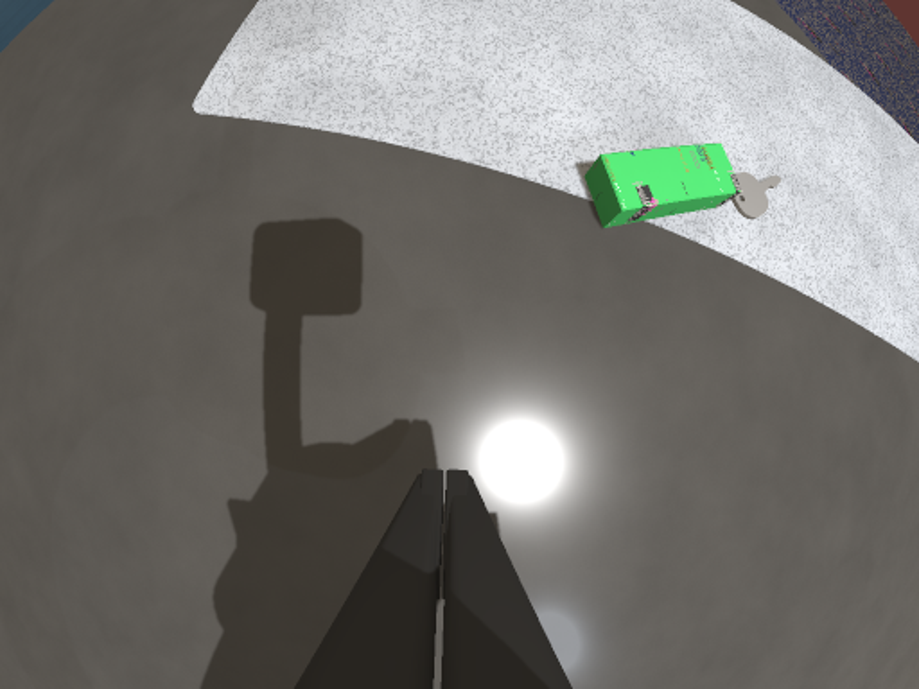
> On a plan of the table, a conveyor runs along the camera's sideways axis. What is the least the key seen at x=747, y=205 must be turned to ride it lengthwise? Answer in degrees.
~28°
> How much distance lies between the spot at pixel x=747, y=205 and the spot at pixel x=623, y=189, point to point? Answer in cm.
~9.3cm
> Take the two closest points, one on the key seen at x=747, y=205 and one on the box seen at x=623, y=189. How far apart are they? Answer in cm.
~1.3cm
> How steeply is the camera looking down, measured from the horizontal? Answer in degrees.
~84°
